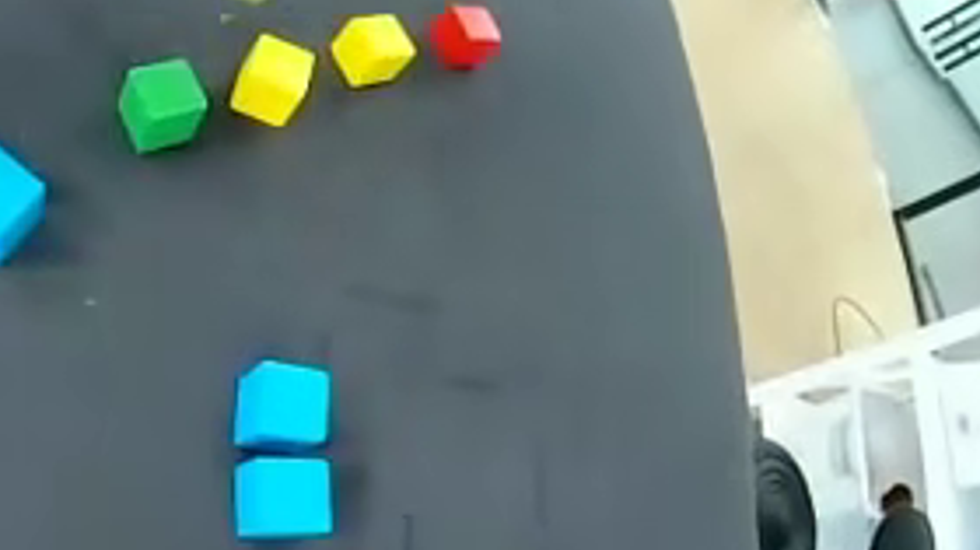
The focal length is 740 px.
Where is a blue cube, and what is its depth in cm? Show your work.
Location: (285, 502)
Edge pixels: (236, 499), (330, 499)
Size in pixels = 330 − 236 = 94 px
Actual size ≈ 3.8 cm
Depth = focal length × actual size / size in pixels = 740 × 3.8 / 94 = 29.9 cm
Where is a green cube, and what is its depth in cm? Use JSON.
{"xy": [159, 99], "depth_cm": 30.2}
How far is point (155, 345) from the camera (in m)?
0.306
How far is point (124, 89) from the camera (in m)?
0.308
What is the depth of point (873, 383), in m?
1.439
